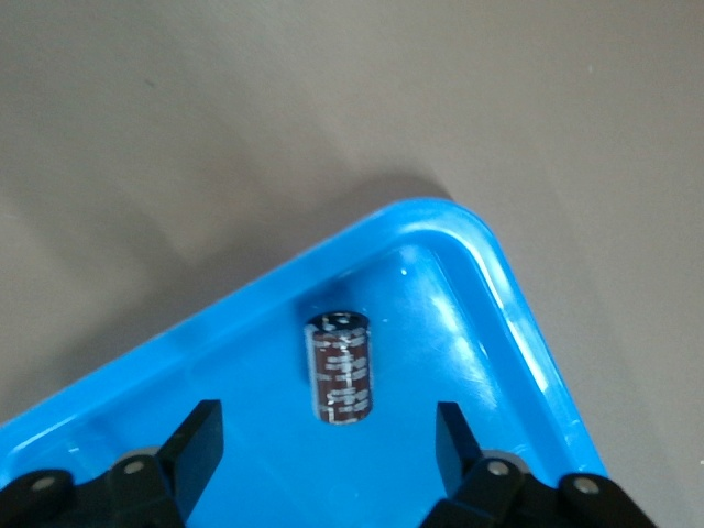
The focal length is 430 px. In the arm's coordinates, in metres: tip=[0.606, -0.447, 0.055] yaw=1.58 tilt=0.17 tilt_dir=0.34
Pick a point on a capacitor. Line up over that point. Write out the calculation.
Capacitor: at (340, 367)
Going straight down, the gripper lands at: (328, 391)
Error right in the image ≈ 0.005 m
Error up in the image ≈ 0.012 m
Image right, in the arm's axes = (cos(yaw), sin(yaw)) = (cos(1.58), sin(1.58)) = (-0.009, 1.000)
Image up, in the arm's axes = (-sin(yaw), cos(yaw)) = (-1.000, -0.009)
Move = error right × image right + error up × image up = 0.005 × (-0.009, 1.000) + 0.012 × (-1.000, -0.009) = (-0.012, 0.005) m
Target = tip + move = (0.606, -0.447) + (-0.012, 0.005) = (0.594, -0.442) m
Distance to move = √((-0.012)² + 0.005²) = 0.013 m
Lined up already (within 0.02 m)? 0.013 < 0.02, so yes
